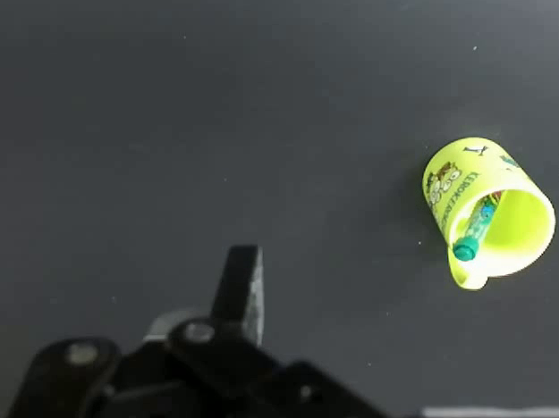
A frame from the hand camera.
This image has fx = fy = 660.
I need the length of the upright yellow mug.
(A) 12 centimetres (B) 23 centimetres
(A)

Could you tell me the width of the upright yellow mug?
(A) 6 centimetres (B) 17 centimetres (C) 12 centimetres (D) 8 centimetres
(D)

Quick check: how far is the black table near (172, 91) from the green-ended marker near (477, 227)?
(A) 27 centimetres (B) 50 centimetres
(A)

